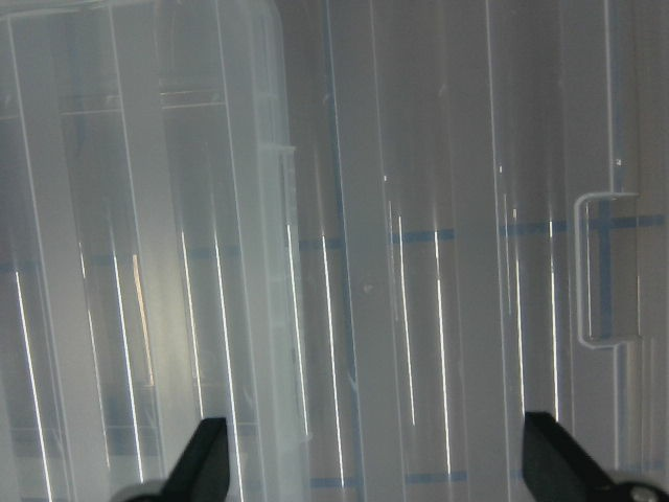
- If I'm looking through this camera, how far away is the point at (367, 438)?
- The scene depth at the point at (367, 438) is 480 millimeters.
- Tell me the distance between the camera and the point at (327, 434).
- The distance between the lens and the point at (327, 434) is 481 millimeters.
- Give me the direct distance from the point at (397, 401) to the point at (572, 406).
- A straight line from the point at (397, 401) to the point at (572, 406) would be 169 millimeters long.
